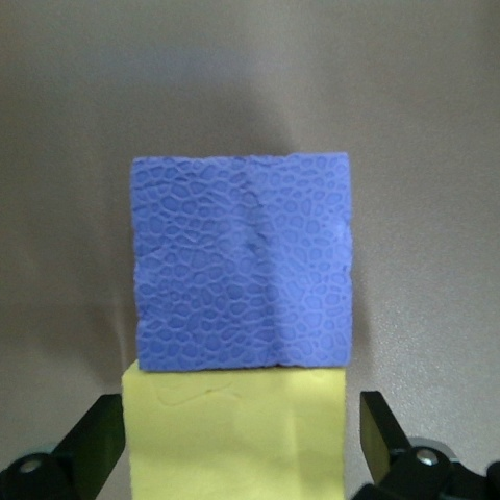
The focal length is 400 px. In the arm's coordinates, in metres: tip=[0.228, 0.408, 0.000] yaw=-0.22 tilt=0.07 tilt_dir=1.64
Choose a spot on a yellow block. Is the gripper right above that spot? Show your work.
Yellow block: pixel (226, 434)
Where the gripper would land: (242, 398)
Offset right in the image ≈ 0.000 m
Offset up in the image ≈ 0.010 m (as if seen from straight overhead; perspective puts the point's pixel below the landing spot)
Image right, in the arm's axes = (cos(yaw), sin(yaw)) = (cos(-0.22), sin(-0.22)) = (0.976, -0.218)
Image up, in the arm's axes = (-sin(yaw), cos(yaw)) = (0.218, 0.976)
Move = offset right * image right + offset up * image up = 0.000 * (0.976, -0.218) + 0.010 * (0.218, 0.976) = (0.002, 0.010) m
New position = tip + move = (0.228, 0.408) + (0.002, 0.010) = (0.230, 0.418) m
Length of the move = sqrt(0.002^2 + 0.010^2) = 0.010 m
Lined up (within 0.02 m)? 0.010 < 0.02, so yes
